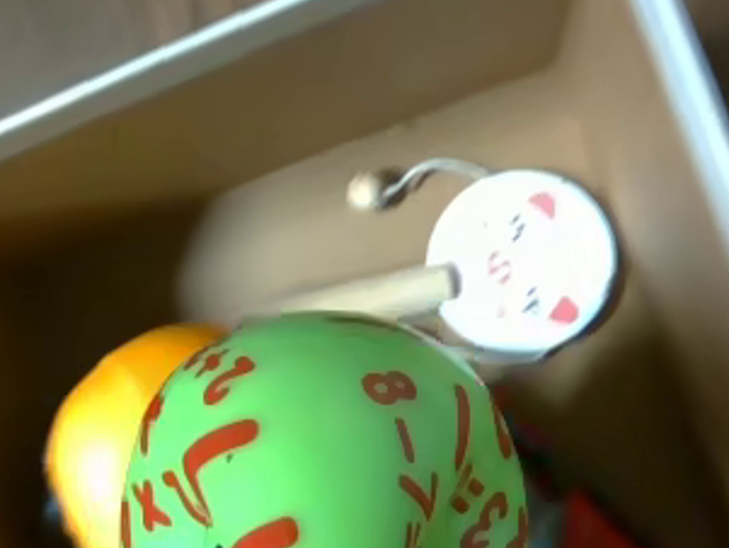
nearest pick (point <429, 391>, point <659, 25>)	Point <429, 391>
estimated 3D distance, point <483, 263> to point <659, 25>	0.10 m
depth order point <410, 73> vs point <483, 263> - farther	Point <483, 263>
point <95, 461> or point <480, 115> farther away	Point <480, 115>
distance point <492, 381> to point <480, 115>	0.08 m
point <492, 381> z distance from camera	0.23 m
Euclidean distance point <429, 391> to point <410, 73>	0.12 m
